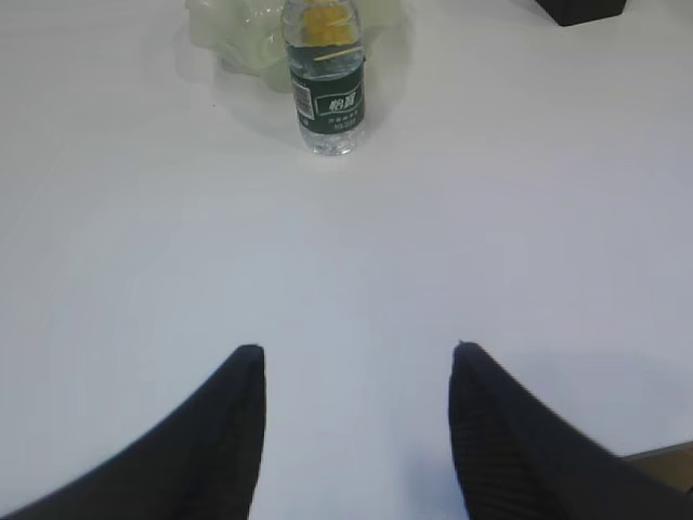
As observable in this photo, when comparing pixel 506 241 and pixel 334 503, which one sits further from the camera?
pixel 506 241

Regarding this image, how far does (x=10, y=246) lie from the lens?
427mm

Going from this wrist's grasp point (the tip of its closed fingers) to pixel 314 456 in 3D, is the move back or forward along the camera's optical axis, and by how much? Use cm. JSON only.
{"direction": "forward", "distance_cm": 19.8}

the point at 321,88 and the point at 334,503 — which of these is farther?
the point at 321,88

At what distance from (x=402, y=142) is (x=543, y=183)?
0.409 feet

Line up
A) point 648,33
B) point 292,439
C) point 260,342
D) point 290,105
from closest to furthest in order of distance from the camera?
point 292,439 < point 260,342 < point 290,105 < point 648,33

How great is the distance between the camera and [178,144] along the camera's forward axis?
49.2cm

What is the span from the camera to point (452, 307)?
0.37m

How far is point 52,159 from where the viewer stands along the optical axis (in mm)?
487

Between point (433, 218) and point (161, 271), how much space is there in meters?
0.21

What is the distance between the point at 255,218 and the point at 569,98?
31.2 cm

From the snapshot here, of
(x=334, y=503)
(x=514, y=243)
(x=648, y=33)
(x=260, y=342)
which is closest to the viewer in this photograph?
(x=334, y=503)

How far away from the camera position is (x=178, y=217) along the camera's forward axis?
43.6 centimetres

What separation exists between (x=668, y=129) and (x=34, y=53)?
647 millimetres

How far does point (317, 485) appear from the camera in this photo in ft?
1.01

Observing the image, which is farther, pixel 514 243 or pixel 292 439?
pixel 514 243

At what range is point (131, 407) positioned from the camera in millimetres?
342

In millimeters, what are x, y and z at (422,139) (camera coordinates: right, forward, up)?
(68, 478, 93)

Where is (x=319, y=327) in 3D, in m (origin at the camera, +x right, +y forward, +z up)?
(-0.018, 0.368, -0.059)

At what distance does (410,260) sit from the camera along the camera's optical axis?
15.63 inches

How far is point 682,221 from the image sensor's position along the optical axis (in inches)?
15.93

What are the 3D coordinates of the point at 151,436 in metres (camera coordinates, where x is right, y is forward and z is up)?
(-0.030, 0.082, -0.029)

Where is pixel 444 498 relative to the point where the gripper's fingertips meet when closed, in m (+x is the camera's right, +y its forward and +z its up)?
(0.053, 0.181, -0.112)

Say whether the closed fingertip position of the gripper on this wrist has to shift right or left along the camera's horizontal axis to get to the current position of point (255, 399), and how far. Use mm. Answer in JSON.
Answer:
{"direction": "left", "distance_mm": 21}

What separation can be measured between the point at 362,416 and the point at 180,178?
10.31 inches

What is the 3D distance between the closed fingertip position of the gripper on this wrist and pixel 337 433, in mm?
222

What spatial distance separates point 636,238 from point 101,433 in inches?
15.41
